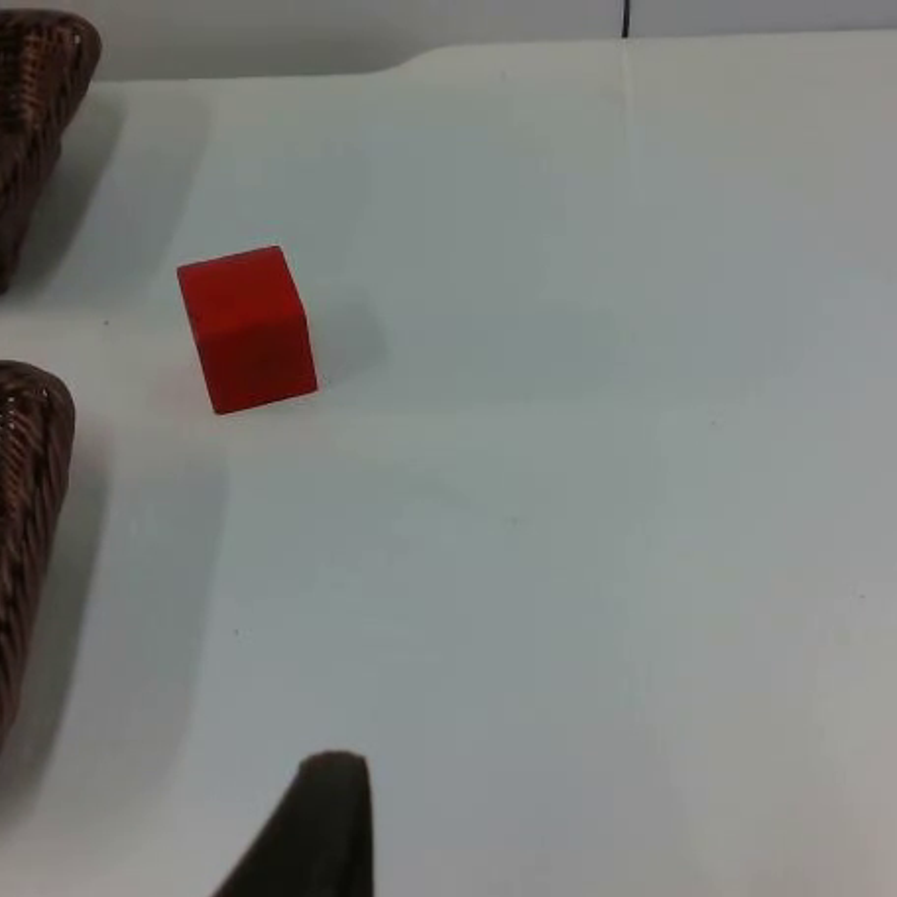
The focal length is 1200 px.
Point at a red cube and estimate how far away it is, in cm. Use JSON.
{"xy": [248, 319], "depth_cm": 51.4}
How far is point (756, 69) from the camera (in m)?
0.703
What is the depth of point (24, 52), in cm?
64.8
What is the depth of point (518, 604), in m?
0.470
